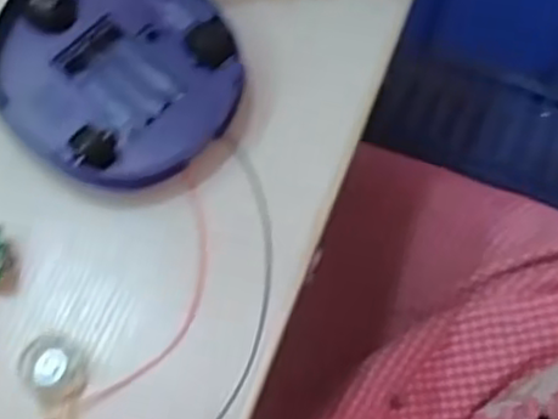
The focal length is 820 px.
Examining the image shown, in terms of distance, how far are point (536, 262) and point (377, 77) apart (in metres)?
0.193

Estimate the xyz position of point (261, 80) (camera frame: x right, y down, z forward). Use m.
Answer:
(-0.008, -0.060, 0.377)

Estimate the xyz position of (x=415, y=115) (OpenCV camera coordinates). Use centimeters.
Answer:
(13.1, -9.2, 80.0)

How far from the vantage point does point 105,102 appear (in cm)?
36.4

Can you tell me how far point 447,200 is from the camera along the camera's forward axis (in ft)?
1.882

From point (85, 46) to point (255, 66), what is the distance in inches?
3.11

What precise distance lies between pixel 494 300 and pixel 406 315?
5.8 centimetres

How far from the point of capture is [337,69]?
15.18 inches

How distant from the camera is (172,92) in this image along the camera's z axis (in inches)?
14.43

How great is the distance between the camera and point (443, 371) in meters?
0.509

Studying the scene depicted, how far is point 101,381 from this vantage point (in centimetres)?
34.2

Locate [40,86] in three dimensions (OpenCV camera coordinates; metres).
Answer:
(-0.107, -0.055, 0.357)

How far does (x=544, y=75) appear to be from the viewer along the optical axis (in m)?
0.785

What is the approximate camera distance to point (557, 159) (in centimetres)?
78.3

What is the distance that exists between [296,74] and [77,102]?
0.334 feet

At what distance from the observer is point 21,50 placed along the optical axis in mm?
360

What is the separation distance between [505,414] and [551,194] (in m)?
0.357
